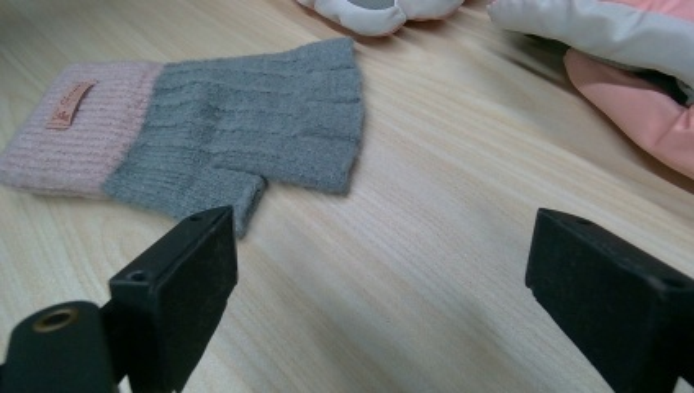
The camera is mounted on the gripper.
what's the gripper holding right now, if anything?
nothing
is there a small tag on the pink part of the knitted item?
yes, there is
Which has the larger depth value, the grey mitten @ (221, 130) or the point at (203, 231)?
The grey mitten @ (221, 130), I'd say.
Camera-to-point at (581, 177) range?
Approximately 14.3 centimetres.
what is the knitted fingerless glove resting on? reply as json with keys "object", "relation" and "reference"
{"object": "knitted fingerless glove", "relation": "on", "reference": "light wooden surface"}
